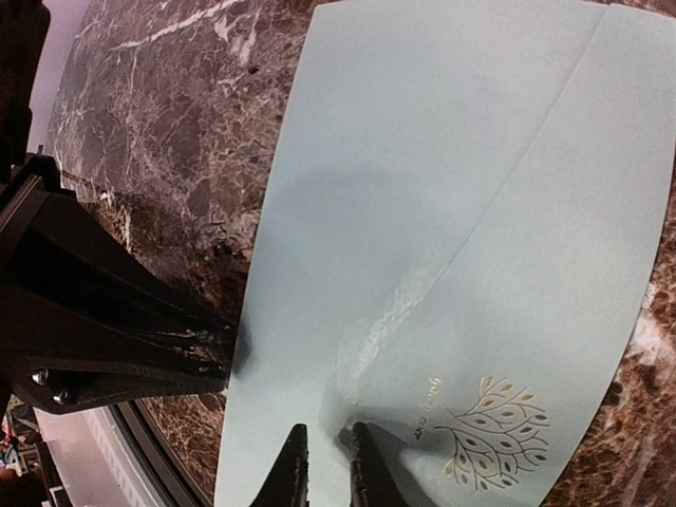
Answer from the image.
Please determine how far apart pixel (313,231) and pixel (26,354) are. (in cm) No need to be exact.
9
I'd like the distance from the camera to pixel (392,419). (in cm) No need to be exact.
9
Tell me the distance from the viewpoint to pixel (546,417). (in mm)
67
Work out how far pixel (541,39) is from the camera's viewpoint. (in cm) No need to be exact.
7
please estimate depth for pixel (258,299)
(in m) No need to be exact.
0.12
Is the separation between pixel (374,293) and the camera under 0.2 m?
yes
